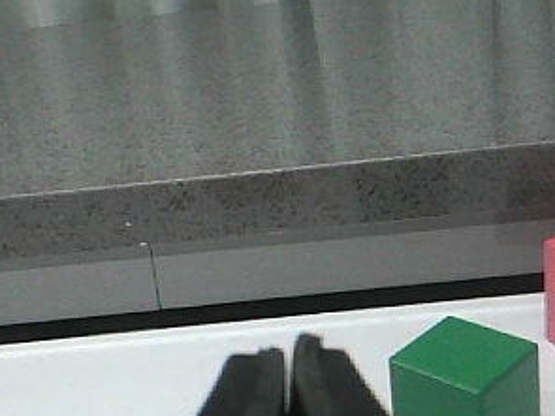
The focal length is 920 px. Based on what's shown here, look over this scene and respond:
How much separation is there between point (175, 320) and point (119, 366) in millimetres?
54

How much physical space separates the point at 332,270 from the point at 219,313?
7.6cm

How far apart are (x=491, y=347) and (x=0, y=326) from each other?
317 millimetres

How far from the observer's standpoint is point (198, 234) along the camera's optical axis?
54.5cm

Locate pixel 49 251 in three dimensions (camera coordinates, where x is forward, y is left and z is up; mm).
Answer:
(552, 136, -26)

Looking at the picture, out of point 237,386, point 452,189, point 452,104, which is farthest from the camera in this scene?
point 452,104

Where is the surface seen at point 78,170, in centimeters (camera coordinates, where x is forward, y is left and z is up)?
(57.0, 12.3, 2.3)

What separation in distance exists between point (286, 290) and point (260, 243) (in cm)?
3.8

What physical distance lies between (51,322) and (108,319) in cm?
3.5

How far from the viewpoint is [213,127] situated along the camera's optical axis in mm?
632

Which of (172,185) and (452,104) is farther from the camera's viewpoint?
(452,104)

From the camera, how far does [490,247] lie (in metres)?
0.551

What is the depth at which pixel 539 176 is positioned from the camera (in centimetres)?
52.6

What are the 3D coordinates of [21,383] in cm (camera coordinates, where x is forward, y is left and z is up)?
(53.1, 14.6, -10.0)

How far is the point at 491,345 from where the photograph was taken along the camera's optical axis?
41.4cm

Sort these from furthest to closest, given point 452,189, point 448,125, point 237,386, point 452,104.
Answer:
1. point 452,104
2. point 448,125
3. point 452,189
4. point 237,386

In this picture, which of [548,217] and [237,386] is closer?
[237,386]

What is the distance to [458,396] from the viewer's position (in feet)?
1.287

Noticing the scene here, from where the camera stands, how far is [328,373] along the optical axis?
11.2 cm

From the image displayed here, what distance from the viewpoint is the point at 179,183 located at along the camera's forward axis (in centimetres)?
53.3

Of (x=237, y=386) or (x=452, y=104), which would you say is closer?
(x=237, y=386)

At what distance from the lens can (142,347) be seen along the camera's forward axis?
551 mm

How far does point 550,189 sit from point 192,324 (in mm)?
231
